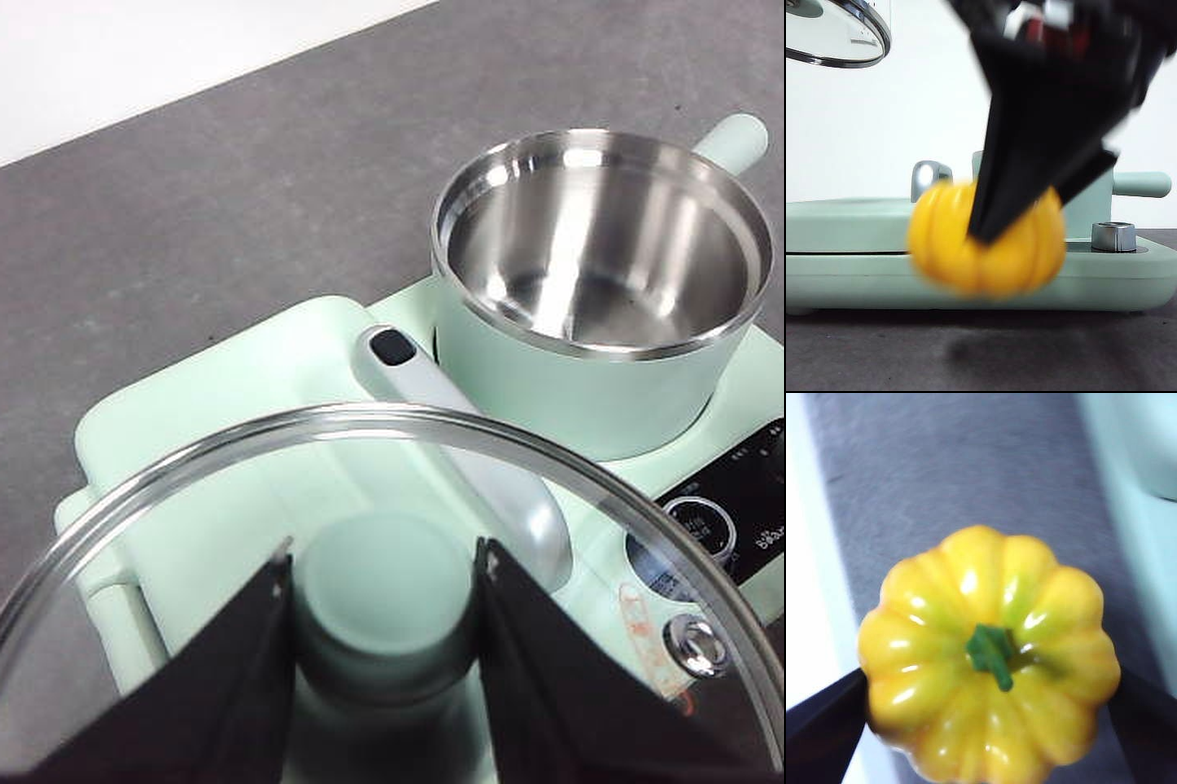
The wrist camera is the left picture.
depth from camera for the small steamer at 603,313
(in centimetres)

41.6

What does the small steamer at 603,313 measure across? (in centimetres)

14.4

